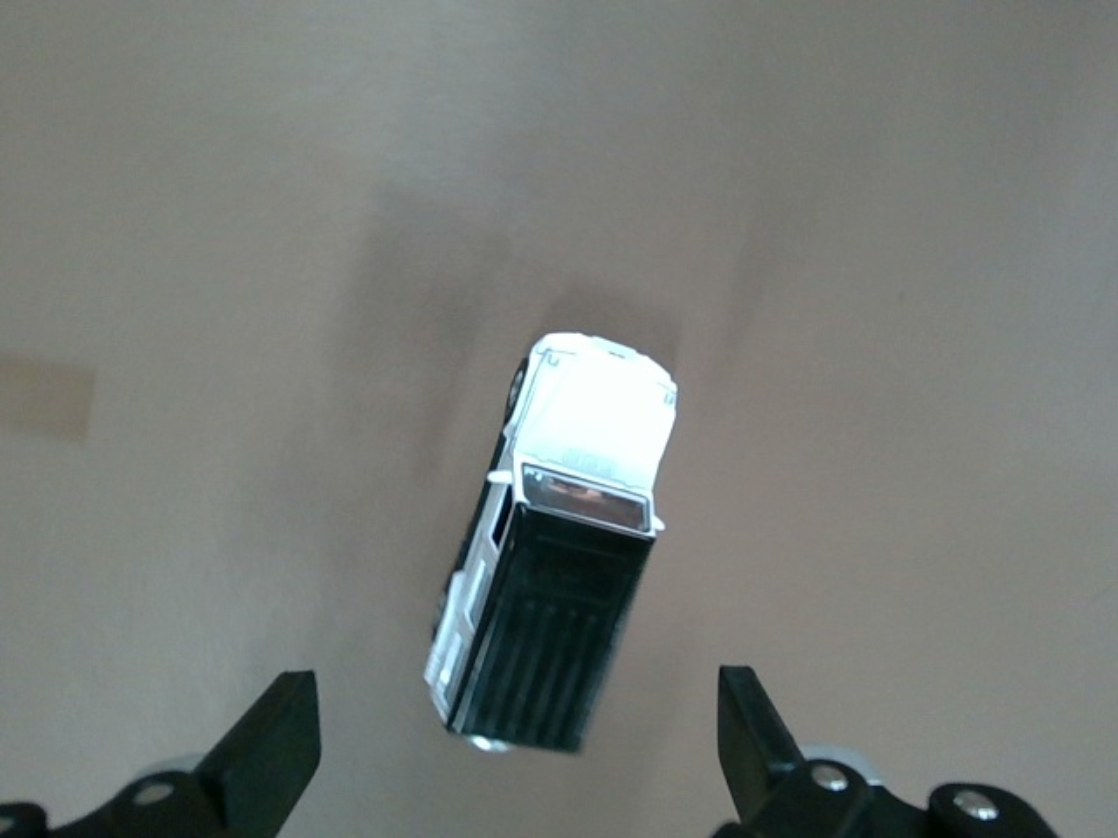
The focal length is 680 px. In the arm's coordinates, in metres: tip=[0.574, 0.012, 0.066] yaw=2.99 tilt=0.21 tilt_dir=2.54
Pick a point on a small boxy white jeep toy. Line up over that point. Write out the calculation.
Small boxy white jeep toy: pixel (556, 550)
Going straight down, the gripper lands at: (511, 637)
Offset right in the image ≈ 0.012 m
Offset up in the image ≈ 0.024 m
Image right, in the arm's axes = (cos(yaw), sin(yaw)) = (cos(2.99), sin(2.99)) = (-0.989, 0.151)
Image up, in the arm's axes = (-sin(yaw), cos(yaw)) = (-0.151, -0.989)
Move = offset right × image right + offset up × image up = 0.012 × (-0.989, 0.151) + 0.024 × (-0.151, -0.989) = (-0.015, -0.022) m
New position = tip + move = (0.574, 0.012) + (-0.015, -0.022) = (0.559, -0.010) m
Length of the move = √((-0.015)² + (-0.022)²) = 0.027 m
Lined up already (within 0.02 m)? 0.027 ≥ 0.02, so no
